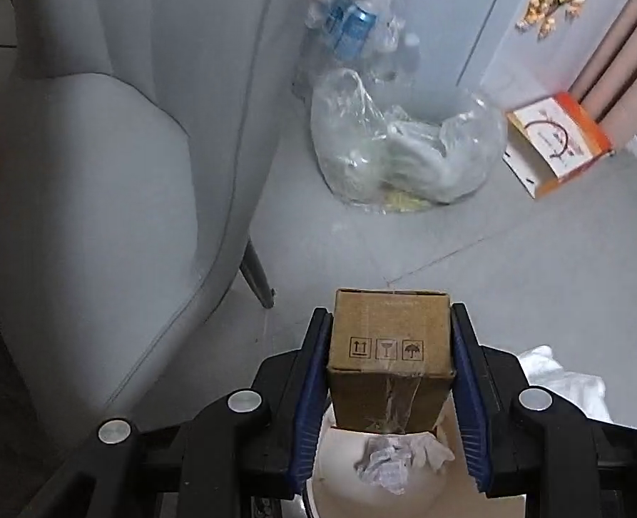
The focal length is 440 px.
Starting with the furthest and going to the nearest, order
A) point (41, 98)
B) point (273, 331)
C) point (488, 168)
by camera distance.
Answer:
point (273, 331) > point (488, 168) > point (41, 98)

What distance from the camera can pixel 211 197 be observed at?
1.090 feet

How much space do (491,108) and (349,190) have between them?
13.05 inches

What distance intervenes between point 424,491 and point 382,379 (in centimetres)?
52.0

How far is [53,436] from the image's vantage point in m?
0.310

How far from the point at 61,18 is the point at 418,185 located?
26.34 inches

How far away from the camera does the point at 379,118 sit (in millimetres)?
740

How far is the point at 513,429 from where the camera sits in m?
0.072

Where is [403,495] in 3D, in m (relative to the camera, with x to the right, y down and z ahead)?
(0.100, 0.320, 0.519)

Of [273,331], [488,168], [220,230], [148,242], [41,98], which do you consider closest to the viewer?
[220,230]

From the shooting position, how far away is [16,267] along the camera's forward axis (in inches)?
14.44

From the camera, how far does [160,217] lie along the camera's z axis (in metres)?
0.398

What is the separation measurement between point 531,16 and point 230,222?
64.5cm

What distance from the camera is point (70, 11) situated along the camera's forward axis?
15.34 inches

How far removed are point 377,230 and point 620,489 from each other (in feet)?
2.759

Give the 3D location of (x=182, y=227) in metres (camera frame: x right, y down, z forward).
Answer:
(-0.127, -0.027, 0.395)

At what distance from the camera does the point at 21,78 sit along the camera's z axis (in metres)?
0.460

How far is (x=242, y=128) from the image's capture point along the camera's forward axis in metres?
0.247

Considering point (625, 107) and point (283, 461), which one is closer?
point (283, 461)

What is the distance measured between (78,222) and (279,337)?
1.550 feet

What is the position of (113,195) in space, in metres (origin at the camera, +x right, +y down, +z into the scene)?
(-0.208, -0.057, 0.404)

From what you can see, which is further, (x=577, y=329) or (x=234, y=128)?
(x=577, y=329)

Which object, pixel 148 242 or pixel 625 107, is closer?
pixel 148 242
